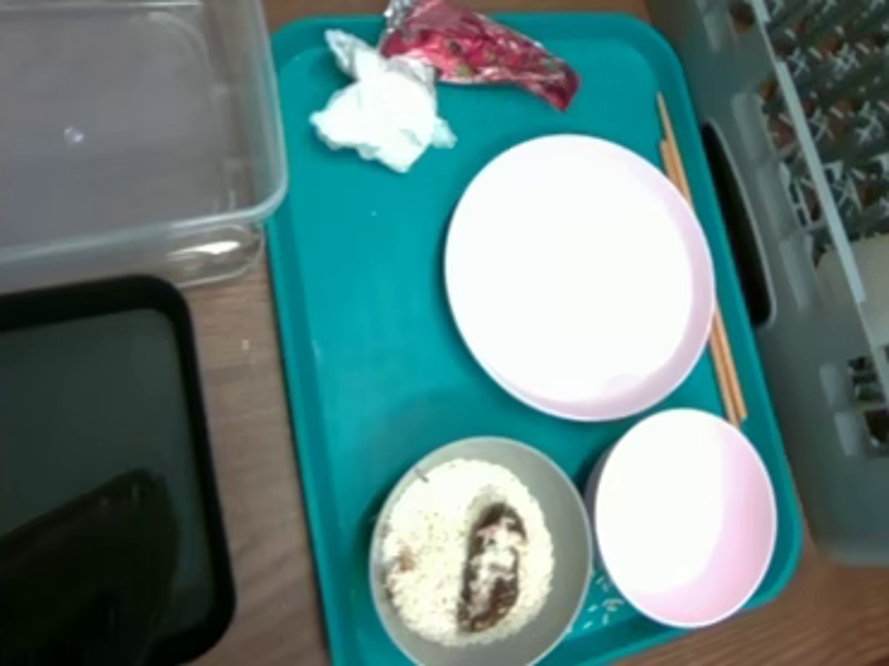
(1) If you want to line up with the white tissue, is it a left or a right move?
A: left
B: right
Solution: A
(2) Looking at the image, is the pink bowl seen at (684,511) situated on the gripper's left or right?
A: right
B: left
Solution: A
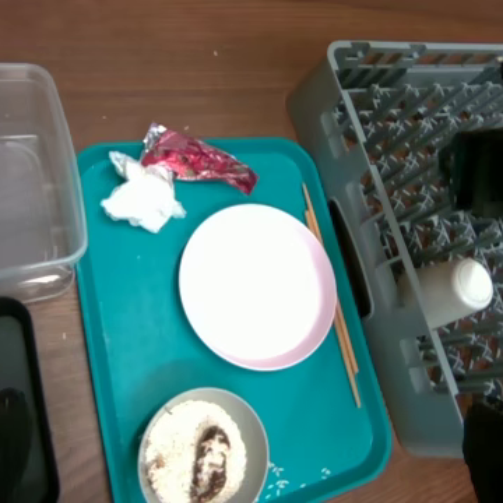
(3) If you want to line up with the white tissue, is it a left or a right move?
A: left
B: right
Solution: A
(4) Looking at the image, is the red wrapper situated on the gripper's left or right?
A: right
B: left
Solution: B
